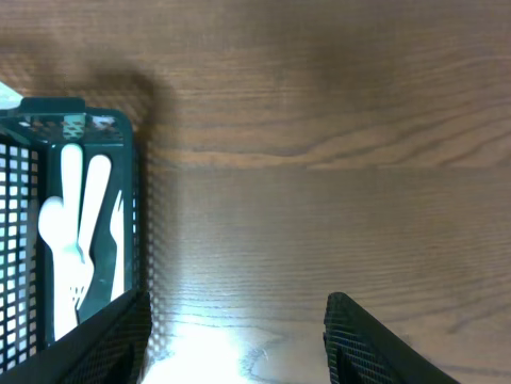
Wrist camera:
What forward advance puts the fingertips level with the black basket at column 29, row 131 in cm?
=> 24.0
The spoon at column 52, row 212 closer than 15 centimetres to the fingertips? (Y/N)
=> N
How far do the fingertips need to slide left or right to match up with the black basket at column 29, row 131 in cm? Use signs: + is left.
=> 19.3
